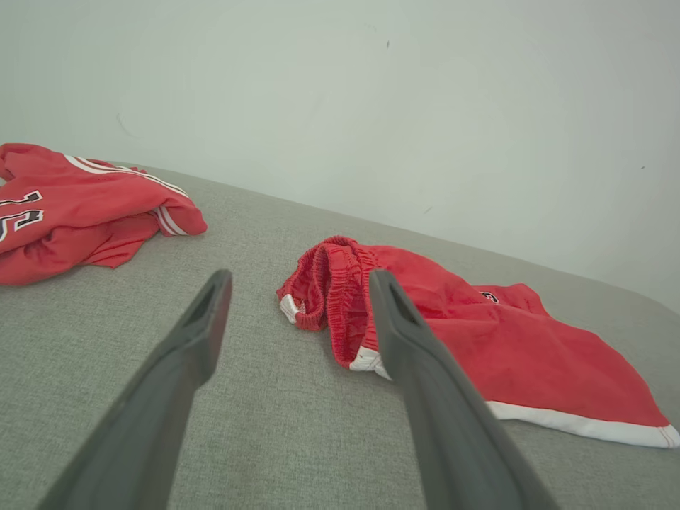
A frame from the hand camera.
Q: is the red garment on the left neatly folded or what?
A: no, crumpled up
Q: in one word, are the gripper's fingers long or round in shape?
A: long
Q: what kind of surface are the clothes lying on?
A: they're on a flat grey surface that looks like fabric.
Q: What distance is there between the spot at [566, 445] and the gathered waistband at pixel [340, 282]? Use a full sentence.
A: distance from the spot at [566, 445] to the gathered waistband at pixel [340, 282] is roughly 205 mm
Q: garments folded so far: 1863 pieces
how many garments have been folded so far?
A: 1863 pieces have been folded so far.
Q: Is the separation between the spot at [282, 406] and the camera under 500 mm?
A: yes
Q: closer one? the spot at [224, 116] / the spot at [566, 445]
Use a full sentence.
A: Looking at the spot at [224, 116] and the spot at [566, 445], what sits nearer the lens is the spot at [566, 445].
